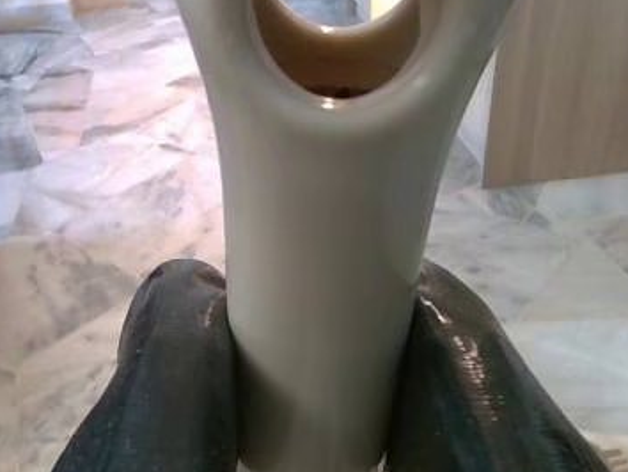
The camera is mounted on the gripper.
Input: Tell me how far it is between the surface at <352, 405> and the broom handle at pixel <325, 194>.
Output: 28 mm
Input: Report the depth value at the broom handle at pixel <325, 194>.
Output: 65 mm
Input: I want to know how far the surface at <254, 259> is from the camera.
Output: 72 mm
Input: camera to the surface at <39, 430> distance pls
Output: 1056 mm
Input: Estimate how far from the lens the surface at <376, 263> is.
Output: 71 mm
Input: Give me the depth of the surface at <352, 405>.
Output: 80 mm
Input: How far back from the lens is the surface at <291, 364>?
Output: 76 mm
